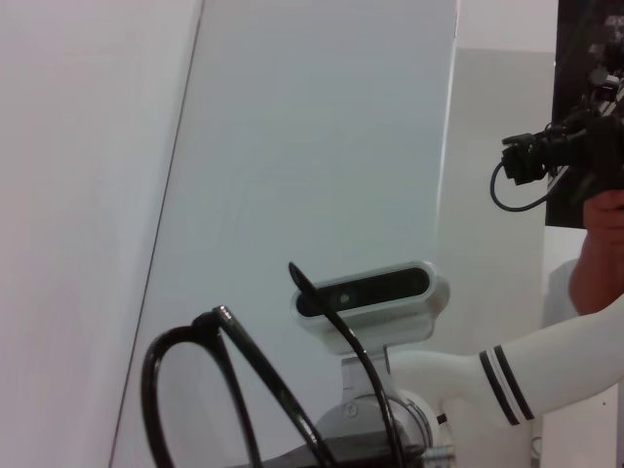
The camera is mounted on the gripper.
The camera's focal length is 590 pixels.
> How far back from the point at (x=97, y=22) is the point at (x=617, y=62) along the optical axis?
a) 93.3 cm
b) 45.9 cm
c) 189.5 cm
b
> Pick the farther one: the point at (x=481, y=175) or the point at (x=69, y=210).
a) the point at (x=481, y=175)
b) the point at (x=69, y=210)
a
> Estimate depth: the point at (x=109, y=185).
a) 23.8 cm
b) 73.2 cm
c) 41.8 cm
d) 128.4 cm
b
> How far do you reckon the point at (x=618, y=82) is from the point at (x=97, y=22)?
a) 82.6 cm
b) 128.2 cm
a
> Judge whether the point at (x=54, y=269) lies more than 100 cm away from the camera.
a) No
b) Yes
a
> please estimate depth for the point at (x=618, y=82)
a) 100.3 cm
b) 13.1 cm
c) 25.8 cm
d) 50.9 cm
a
